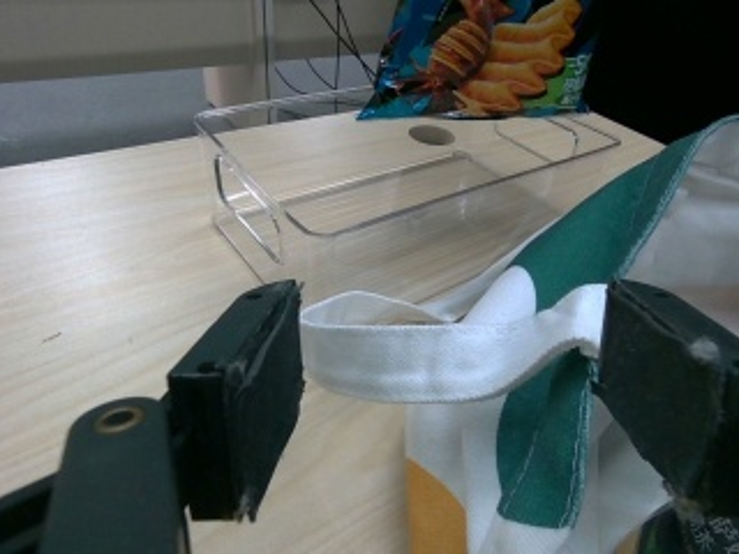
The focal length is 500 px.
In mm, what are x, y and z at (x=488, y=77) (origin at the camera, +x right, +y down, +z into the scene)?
(75, -125, 309)

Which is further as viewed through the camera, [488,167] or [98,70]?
[98,70]

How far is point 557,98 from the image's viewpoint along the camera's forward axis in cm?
31.8

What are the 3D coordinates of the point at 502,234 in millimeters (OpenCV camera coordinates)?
(103, -33, 381)

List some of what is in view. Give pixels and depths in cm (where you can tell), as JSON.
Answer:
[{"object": "chip bag", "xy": [488, 54], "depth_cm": 30.3}, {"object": "tray", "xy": [271, 218]}]

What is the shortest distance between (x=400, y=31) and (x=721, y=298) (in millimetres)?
238

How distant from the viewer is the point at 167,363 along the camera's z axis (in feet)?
0.877

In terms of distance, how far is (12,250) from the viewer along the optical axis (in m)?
0.329

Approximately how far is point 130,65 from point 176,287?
1.380 metres

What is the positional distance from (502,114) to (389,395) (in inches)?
9.23

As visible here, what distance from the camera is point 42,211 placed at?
0.365m

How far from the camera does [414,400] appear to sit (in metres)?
0.150

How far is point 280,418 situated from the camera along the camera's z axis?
8.7 cm

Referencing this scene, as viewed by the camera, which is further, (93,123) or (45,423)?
(93,123)

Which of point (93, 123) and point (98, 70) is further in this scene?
point (93, 123)

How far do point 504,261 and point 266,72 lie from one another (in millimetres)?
1494

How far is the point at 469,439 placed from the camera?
16.2 cm

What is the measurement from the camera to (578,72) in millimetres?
310
